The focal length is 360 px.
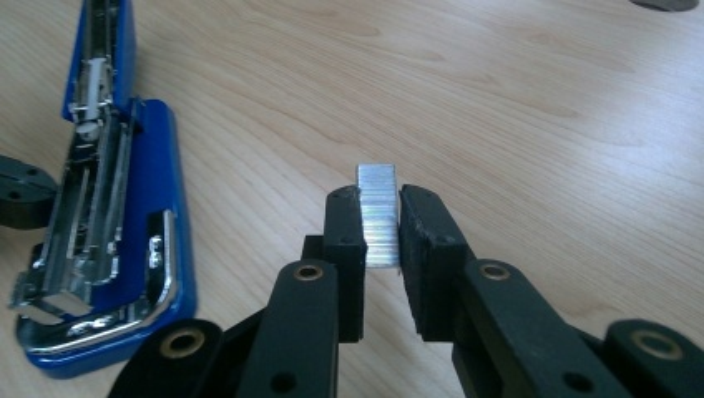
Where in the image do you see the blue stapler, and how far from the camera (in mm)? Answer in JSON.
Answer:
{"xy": [156, 249], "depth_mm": 140}

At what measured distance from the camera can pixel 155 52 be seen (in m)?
0.24

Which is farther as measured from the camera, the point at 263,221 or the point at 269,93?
the point at 269,93

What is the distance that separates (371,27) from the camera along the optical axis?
0.25 metres

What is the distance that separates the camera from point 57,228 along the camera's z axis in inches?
5.07

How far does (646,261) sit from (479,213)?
0.07 meters

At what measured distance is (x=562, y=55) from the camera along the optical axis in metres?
0.23

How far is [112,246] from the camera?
131 mm

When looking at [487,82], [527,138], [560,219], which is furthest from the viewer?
[487,82]

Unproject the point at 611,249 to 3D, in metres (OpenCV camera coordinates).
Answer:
(0.107, 0.021, 0.147)

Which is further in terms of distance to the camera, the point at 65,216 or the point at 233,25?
the point at 233,25

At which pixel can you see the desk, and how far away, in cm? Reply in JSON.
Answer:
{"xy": [517, 116], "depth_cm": 19.4}

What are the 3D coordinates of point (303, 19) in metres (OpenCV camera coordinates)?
(-0.035, -0.131, 0.262)

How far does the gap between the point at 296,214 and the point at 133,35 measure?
0.518 feet

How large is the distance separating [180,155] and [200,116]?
30 mm

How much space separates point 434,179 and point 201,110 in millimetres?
137

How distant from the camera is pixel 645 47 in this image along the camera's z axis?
0.23 metres

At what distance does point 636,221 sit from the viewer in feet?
0.51

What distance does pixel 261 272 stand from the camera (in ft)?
0.48
